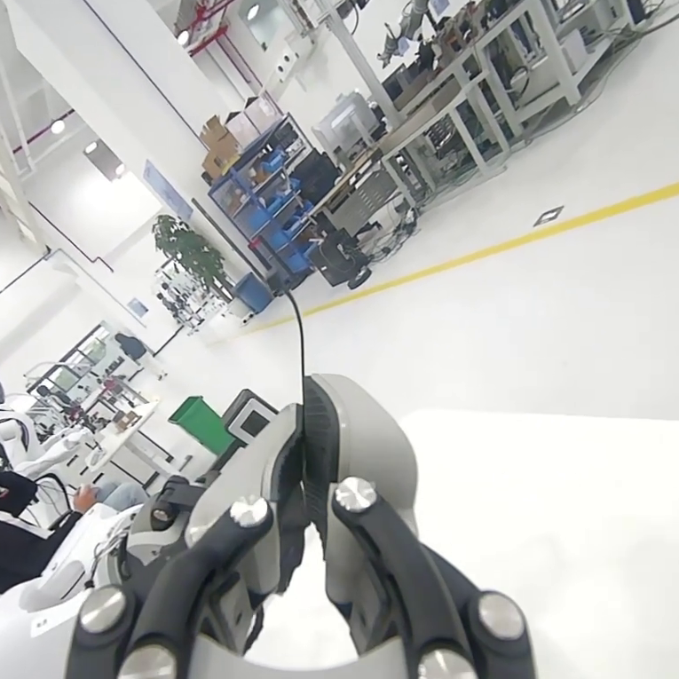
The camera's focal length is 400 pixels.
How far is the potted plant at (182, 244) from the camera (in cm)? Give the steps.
Real size ≈ 125.1 cm
Edges: (154, 222), (227, 280)
Size in pixels = √((227 - 154)² + (280 - 222)²) = 93 px
Depth = focal length × real size / size in pixels = 400 × 125.1 / 93 = 538.1 cm
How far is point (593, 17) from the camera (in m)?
3.014
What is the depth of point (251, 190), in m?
4.519
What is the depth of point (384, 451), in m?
0.099
